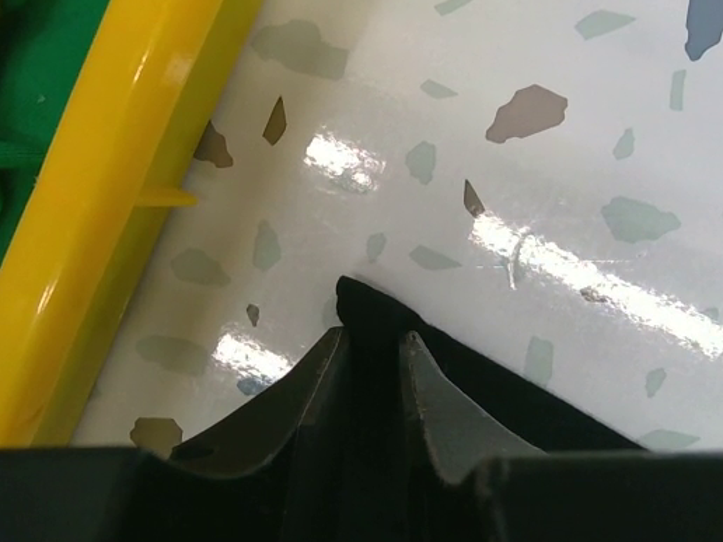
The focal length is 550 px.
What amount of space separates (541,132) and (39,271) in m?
0.118

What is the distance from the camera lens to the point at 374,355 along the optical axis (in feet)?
0.505

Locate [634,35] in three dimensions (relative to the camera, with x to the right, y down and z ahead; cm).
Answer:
(7.2, -6.2, 13.6)

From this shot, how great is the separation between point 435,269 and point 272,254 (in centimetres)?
4.5

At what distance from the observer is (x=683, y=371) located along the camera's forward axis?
0.146 meters

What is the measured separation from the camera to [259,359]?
0.159 metres

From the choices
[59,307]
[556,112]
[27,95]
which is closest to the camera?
[59,307]

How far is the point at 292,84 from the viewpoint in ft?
0.486

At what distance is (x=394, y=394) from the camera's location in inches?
6.11

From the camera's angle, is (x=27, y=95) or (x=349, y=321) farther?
(x=349, y=321)

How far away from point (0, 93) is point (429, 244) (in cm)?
10.4

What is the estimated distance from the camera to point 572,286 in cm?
14.6

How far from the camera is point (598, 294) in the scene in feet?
0.478

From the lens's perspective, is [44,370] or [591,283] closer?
[44,370]

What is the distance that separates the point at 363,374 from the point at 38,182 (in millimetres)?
93

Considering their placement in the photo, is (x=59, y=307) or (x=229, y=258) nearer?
(x=59, y=307)

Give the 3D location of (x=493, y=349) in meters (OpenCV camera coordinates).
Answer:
(0.037, 0.022, 0.151)

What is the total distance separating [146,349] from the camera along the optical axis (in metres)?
0.163

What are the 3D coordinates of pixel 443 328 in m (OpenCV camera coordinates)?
(0.023, 0.016, 0.152)

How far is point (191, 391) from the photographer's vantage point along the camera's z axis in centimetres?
16.3

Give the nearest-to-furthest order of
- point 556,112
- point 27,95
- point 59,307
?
point 59,307, point 27,95, point 556,112

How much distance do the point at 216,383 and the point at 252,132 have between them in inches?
2.84

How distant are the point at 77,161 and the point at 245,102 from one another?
0.067 meters
